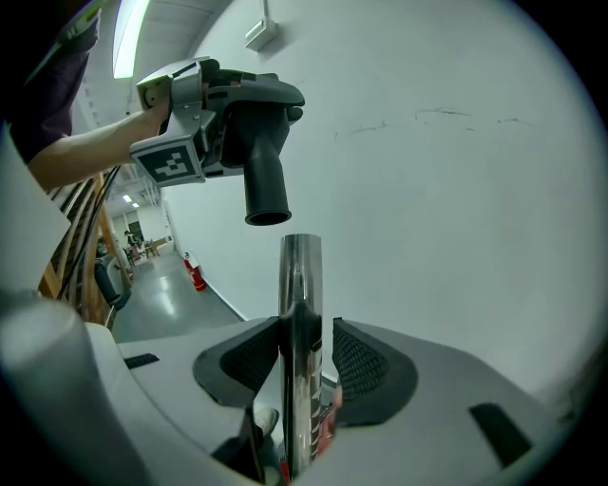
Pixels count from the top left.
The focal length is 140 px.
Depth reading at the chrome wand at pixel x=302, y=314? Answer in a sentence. Relative to the camera, the chrome wand at pixel x=302, y=314 sits at a depth of 98 mm.
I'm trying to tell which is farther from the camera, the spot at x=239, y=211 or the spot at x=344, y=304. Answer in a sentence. In this photo, of the spot at x=239, y=211 and the spot at x=344, y=304, the more distant one is the spot at x=239, y=211.
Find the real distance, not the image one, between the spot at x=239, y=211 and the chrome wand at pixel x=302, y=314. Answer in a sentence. The estimated distance from the chrome wand at pixel x=302, y=314 to the spot at x=239, y=211 is 470 mm.
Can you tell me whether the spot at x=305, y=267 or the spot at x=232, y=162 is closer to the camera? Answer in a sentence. Between the spot at x=305, y=267 and the spot at x=232, y=162, the one closer to the camera is the spot at x=305, y=267.
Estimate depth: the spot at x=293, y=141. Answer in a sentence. In camera coordinates, the spot at x=293, y=141 has a depth of 272 mm.
